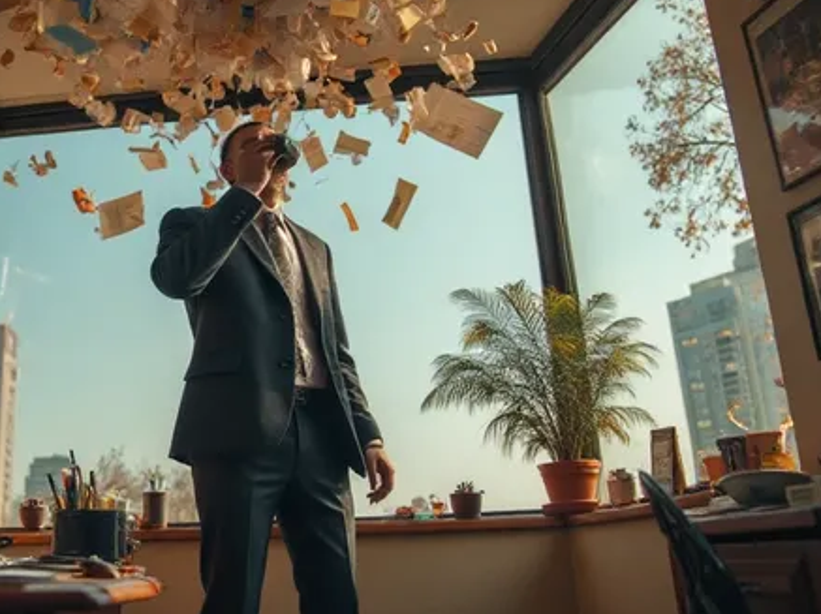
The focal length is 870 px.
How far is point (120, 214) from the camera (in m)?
2.111
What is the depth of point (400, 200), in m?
2.285
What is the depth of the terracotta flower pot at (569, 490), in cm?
289.6
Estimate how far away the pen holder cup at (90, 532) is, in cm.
143.8
